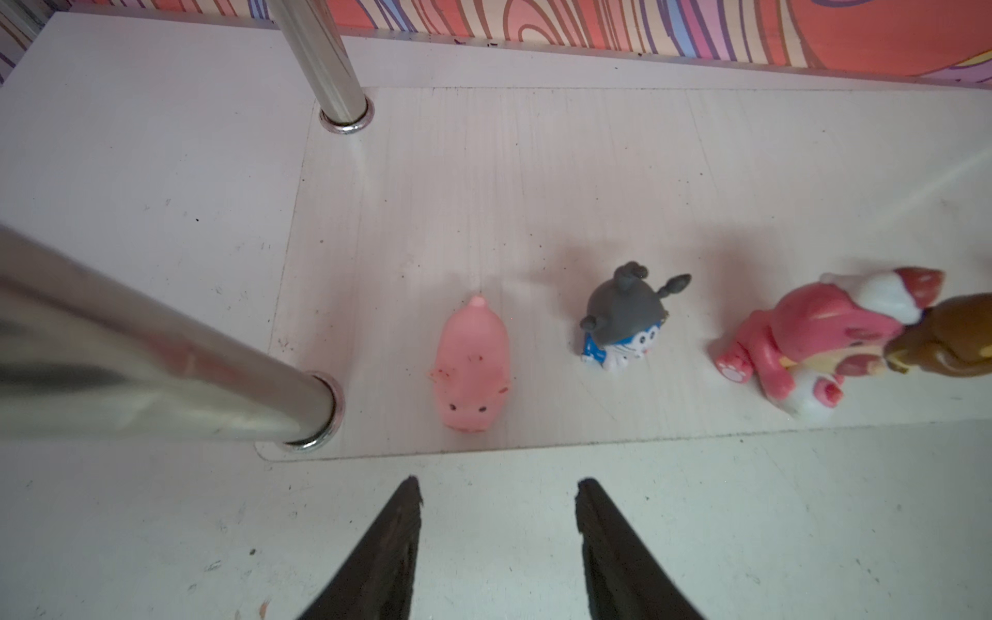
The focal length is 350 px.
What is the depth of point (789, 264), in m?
0.185
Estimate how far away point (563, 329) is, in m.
0.166
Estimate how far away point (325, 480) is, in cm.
19.7
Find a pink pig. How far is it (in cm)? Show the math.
Location: (473, 366)
Opposite edges: (433, 364), (510, 362)
Apparent span = sqrt((510 - 433)**2 + (364 - 362)**2) = 77 px
Actual span ~ 3.0 cm
Distance = focal length * actual span / apparent span = 350 * 3.0 / 77 = 13.6 cm
